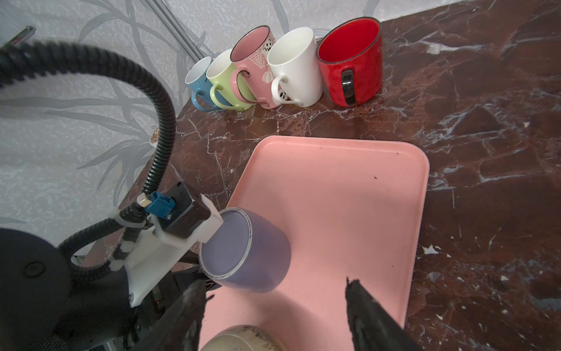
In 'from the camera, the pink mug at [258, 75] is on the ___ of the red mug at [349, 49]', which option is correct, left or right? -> left
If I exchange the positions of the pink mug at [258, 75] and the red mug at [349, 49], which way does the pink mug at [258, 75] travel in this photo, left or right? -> right
